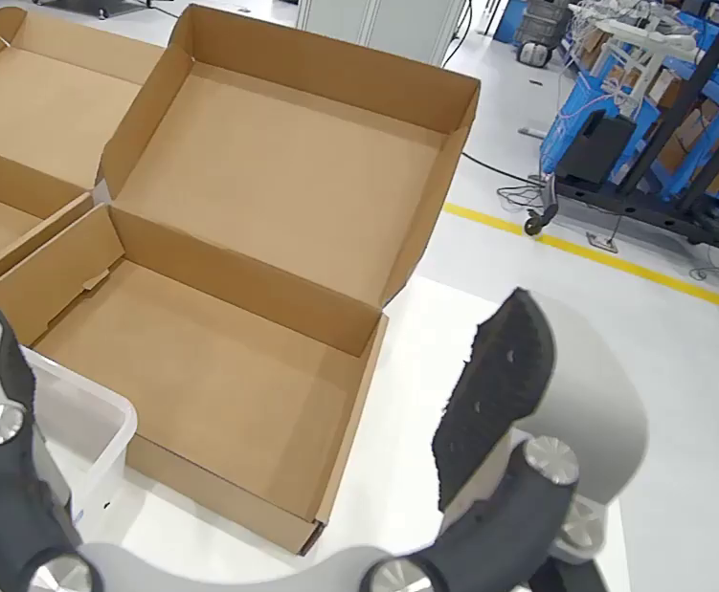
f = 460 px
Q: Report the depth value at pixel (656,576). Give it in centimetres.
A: ~109.8 cm
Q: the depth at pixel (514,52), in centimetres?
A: ~472.5 cm
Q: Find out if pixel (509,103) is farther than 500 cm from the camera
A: No
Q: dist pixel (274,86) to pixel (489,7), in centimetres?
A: ~509.3 cm
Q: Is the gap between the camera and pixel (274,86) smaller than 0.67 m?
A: Yes
